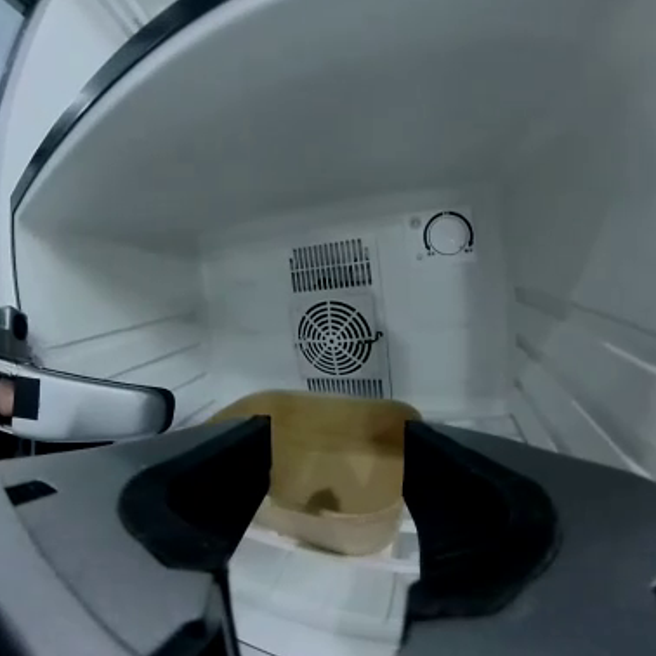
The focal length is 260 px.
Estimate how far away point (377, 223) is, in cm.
25.0
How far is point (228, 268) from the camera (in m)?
0.31
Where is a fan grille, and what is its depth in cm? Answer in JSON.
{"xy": [335, 334], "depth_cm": 26.3}
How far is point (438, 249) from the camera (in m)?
0.24
